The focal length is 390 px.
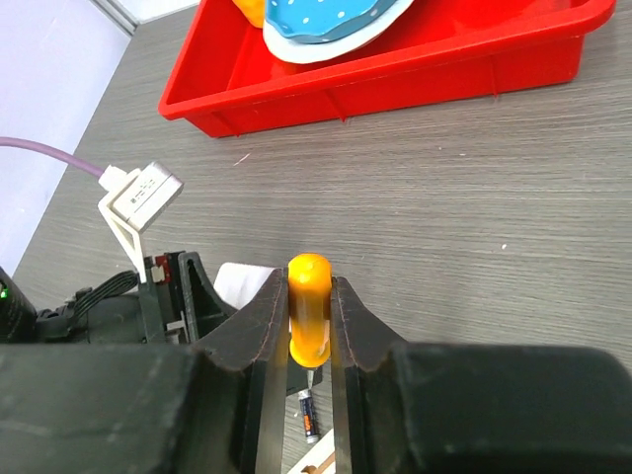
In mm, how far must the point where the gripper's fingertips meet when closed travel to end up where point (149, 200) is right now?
138

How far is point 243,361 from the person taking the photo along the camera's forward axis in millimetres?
68

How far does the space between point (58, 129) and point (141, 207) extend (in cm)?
63.9

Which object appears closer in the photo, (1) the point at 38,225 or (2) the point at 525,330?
(2) the point at 525,330

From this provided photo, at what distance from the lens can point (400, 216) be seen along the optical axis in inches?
13.26

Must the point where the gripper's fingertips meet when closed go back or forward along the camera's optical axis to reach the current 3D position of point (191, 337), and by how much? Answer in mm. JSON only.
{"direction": "forward", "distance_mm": 59}

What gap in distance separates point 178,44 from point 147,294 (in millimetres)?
574

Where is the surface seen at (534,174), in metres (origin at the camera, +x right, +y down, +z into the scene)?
(0.167, -0.048, 0.296)

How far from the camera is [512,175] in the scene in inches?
11.97

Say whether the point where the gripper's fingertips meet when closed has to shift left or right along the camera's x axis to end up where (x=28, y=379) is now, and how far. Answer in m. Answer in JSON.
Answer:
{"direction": "left", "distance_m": 0.021}

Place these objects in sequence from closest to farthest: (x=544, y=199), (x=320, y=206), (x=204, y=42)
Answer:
(x=544, y=199) < (x=320, y=206) < (x=204, y=42)

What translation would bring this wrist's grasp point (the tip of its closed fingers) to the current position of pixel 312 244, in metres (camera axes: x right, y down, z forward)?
(-0.002, -0.011, 0.220)

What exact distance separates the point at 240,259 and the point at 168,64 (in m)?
0.423

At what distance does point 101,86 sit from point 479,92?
2.337 feet

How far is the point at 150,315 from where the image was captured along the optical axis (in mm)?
224

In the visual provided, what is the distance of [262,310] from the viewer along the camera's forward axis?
103 millimetres

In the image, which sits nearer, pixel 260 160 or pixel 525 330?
pixel 525 330

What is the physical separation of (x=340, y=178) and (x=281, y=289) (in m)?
0.274

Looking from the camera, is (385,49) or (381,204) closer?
(381,204)

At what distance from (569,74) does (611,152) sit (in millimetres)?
71

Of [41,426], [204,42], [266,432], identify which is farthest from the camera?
[204,42]

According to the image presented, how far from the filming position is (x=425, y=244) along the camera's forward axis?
0.317m

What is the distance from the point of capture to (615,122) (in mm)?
282

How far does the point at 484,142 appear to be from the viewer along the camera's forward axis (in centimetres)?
32.5

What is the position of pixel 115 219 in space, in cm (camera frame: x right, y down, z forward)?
(-11.9, -1.0, 22.6)

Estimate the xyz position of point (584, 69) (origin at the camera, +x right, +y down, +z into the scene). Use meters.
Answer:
(0.215, -0.135, 0.308)

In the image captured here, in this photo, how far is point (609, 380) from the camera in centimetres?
3.2
